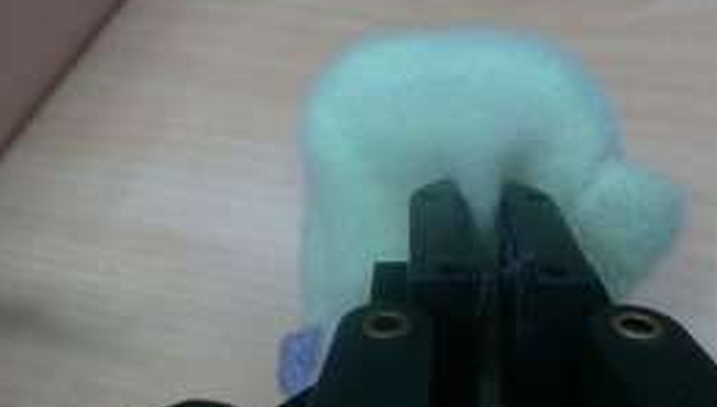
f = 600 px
From the camera, how far is the green glove at column 482, row 138?
=> 5.1 inches.
Which of the spot at pixel column 174, row 86 and the spot at pixel column 259, row 259 is at the front, depth-wise?
=> The spot at pixel column 259, row 259.
How distant is the green glove at column 482, row 138 from the spot at pixel column 259, row 259?
=> 4.0 inches.
In this image, which is closer: the spot at pixel column 515, row 210 or the spot at pixel column 388, row 207?
=> The spot at pixel column 515, row 210.
how far away is the spot at pixel column 638, row 334 from the camera in this shot
=> 2.6 inches.
